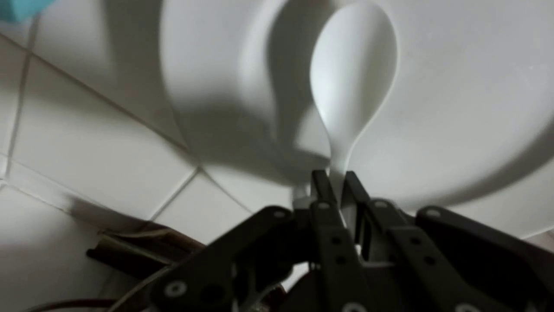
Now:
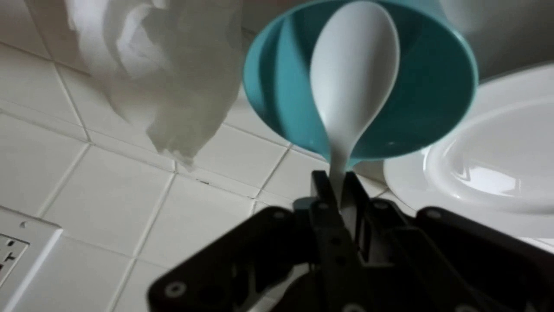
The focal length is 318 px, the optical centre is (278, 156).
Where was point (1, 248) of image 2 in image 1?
out of view
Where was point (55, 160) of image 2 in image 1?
out of view
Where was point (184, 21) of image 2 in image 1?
out of view
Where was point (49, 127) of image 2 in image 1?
out of view
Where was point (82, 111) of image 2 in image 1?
out of view
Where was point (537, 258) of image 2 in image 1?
on the gripper
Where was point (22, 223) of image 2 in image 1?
out of view
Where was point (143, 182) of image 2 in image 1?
out of view
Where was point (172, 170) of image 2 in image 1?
out of view
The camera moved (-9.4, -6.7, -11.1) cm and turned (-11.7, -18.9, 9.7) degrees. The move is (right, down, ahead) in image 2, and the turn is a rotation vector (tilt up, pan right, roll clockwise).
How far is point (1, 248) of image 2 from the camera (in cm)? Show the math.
Same point in image 1: out of view, so can't triangulate
Depth by eye ~ 32.5 cm
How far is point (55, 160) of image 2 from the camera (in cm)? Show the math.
Same point in image 1: out of view, so can't triangulate
Depth by eye ~ 37.8 cm
